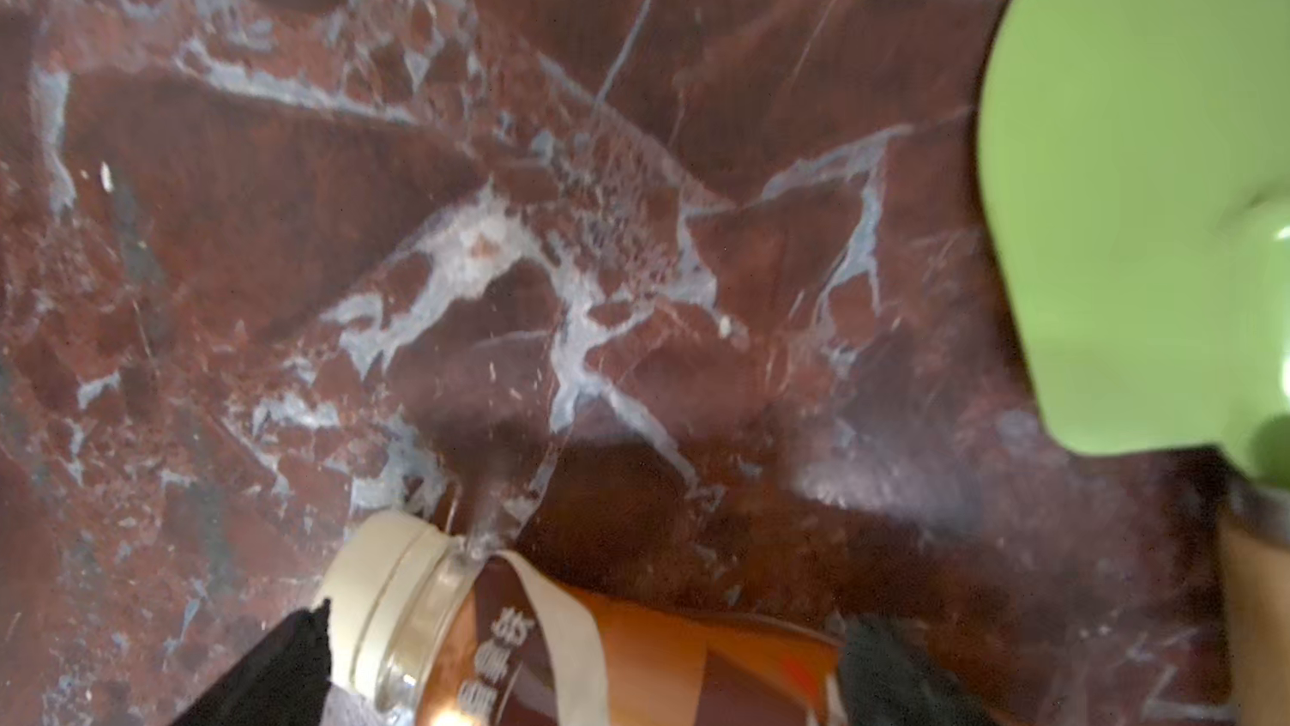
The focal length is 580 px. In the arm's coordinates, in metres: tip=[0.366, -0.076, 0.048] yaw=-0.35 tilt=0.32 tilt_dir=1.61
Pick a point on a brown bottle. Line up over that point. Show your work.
Brown bottle: pixel (621, 698)
Where the gripper would land: (603, 514)
Error right in the picture ~ 0.006 m
Error up in the picture ~ -0.014 m
Picture right, in the arm's axes = (cos(yaw), sin(yaw)) = (cos(-0.35), sin(-0.35)) = (0.939, -0.343)
Picture up, in the arm's axes = (-sin(yaw), cos(yaw)) = (0.343, 0.939)
Move = error right * picture right + error up * picture up = 0.006 * (0.939, -0.343) + (-0.014) * (0.343, 0.939) = (0.001, -0.015) m
Goal = tip + move = (0.366, -0.076) + (0.001, -0.015) = (0.367, -0.091) m
Length of the move = sqrt(0.001**2 + (-0.015)**2) = 0.015 m
Already lined up (within 0.02 m)? 0.015 < 0.02, so yes
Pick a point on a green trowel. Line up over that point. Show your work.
Green trowel: pixel (1200, 145)
Where the gripper would land: (603, 514)
Error right in the picture ~ 0.101 m
Error up in the picture ~ 0.075 m
Picture right, in the arm's axes = (cos(yaw), sin(yaw)) = (cos(-0.35), sin(-0.35)) = (0.939, -0.343)
Picture up, in the arm's axes = (-sin(yaw), cos(yaw)) = (0.343, 0.939)
Move = error right * picture right + error up * picture up = 0.101 * (0.939, -0.343) + 0.075 * (0.343, 0.939) = (0.121, 0.036) m
Goal = tip + move = (0.366, -0.076) + (0.121, 0.036) = (0.487, -0.040) m
Length of the move = sqrt(0.121**2 + 0.036**2) = 0.126 m
Already lined up (within 0.02 m)? 0.126 >= 0.02, so no
